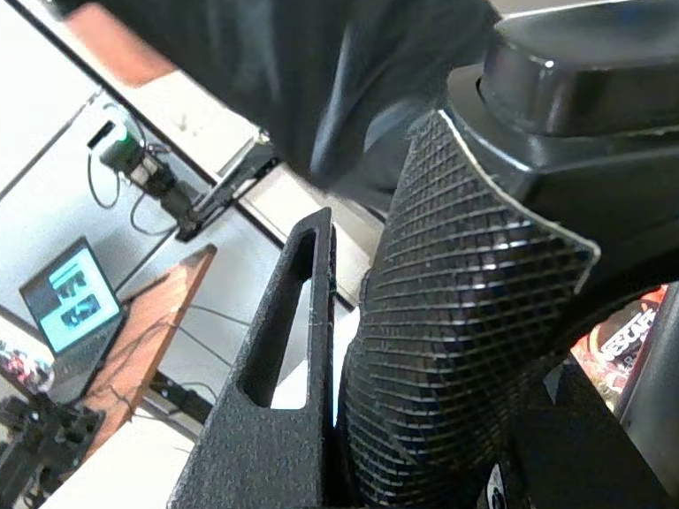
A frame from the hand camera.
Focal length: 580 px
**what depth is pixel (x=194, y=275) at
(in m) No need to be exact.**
approximately 1.2 m

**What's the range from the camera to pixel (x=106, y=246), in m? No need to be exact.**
approximately 1.5 m

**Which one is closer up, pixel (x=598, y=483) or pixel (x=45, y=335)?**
pixel (x=598, y=483)

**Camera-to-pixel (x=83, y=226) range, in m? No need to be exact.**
approximately 1.5 m

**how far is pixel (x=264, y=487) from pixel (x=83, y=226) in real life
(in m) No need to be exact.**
approximately 1.6 m

